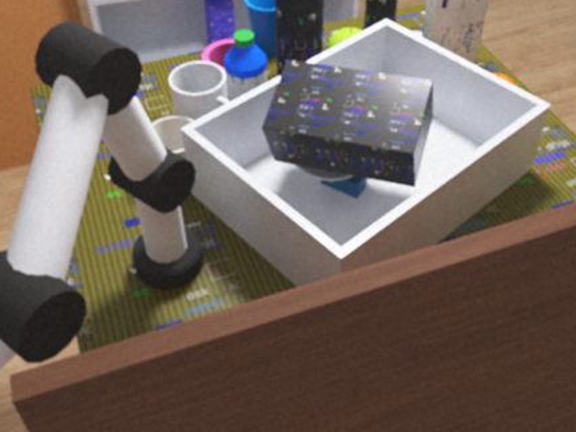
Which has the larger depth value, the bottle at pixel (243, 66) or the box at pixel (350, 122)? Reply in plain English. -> The bottle.
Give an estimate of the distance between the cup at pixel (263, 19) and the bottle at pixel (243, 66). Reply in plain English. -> Approximately 164 millimeters.
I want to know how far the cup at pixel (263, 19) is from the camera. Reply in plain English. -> 1192 millimeters, roughly.
